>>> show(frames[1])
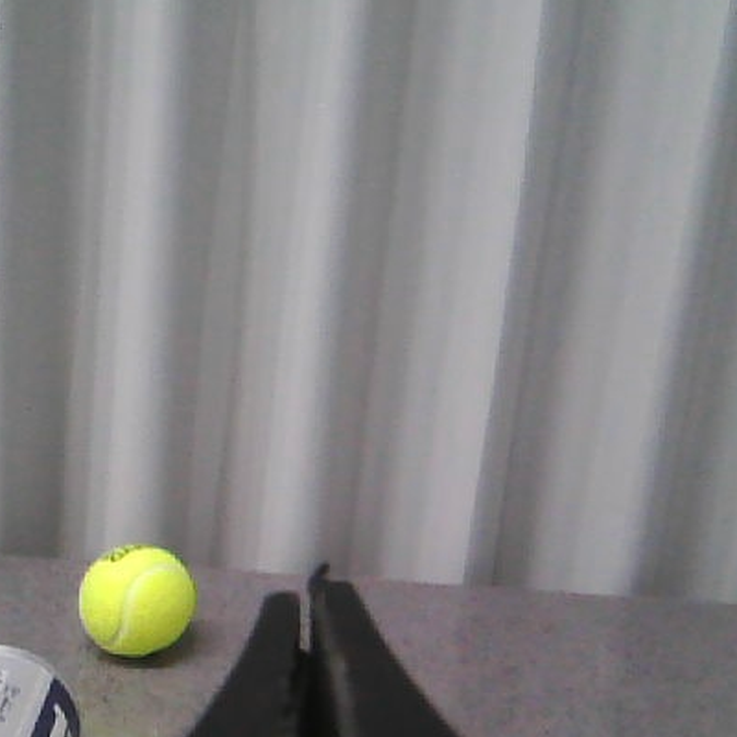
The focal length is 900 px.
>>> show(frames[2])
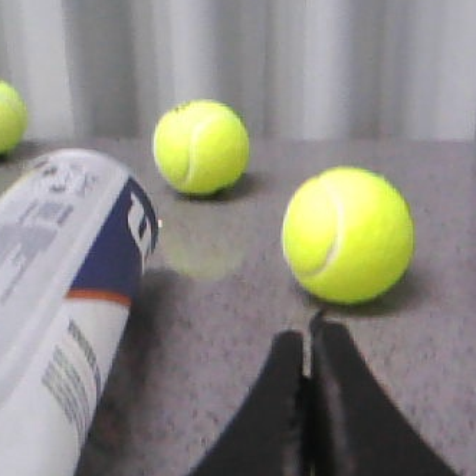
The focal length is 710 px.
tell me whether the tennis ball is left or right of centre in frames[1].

left

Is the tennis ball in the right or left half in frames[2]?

right

